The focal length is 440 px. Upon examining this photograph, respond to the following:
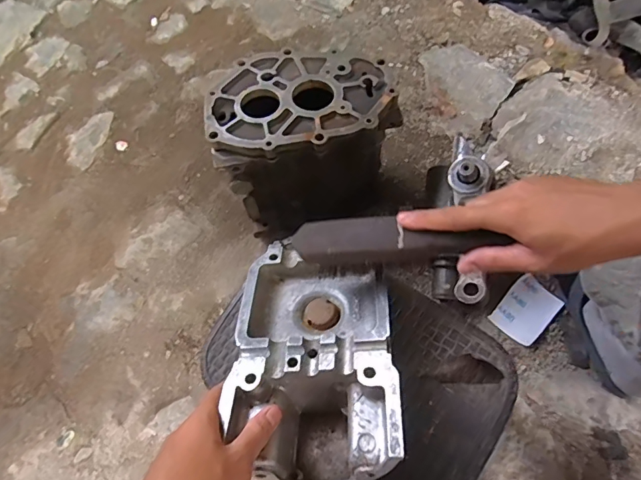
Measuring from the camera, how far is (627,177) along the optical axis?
2.449 ft

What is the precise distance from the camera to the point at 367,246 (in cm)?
37.3

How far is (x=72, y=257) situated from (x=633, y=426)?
0.955 metres

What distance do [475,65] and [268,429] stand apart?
803mm

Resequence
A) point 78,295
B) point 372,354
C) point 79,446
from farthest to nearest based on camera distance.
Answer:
point 78,295 → point 79,446 → point 372,354

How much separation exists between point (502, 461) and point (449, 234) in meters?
0.426

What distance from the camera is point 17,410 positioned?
735 mm

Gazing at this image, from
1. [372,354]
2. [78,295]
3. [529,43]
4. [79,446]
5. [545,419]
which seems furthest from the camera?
[529,43]

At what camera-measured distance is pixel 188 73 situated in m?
0.991

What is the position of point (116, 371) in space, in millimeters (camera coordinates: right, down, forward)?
(-345, 223, 747)

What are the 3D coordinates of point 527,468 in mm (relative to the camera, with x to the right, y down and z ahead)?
(280, 309, 593)

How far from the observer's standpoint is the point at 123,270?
2.676 feet

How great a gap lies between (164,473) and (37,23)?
3.927 feet

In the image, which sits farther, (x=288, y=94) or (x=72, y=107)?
(x=72, y=107)

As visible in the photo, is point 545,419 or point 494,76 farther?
point 494,76

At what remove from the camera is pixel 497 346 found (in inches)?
15.72

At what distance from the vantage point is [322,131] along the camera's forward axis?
0.596 m

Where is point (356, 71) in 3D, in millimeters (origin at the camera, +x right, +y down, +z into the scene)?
(53, -249, 650)

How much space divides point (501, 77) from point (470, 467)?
28.81 inches

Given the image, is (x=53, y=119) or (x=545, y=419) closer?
(x=545, y=419)

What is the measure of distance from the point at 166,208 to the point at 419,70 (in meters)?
0.573

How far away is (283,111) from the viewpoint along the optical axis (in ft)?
2.025

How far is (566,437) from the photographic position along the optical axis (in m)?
0.613
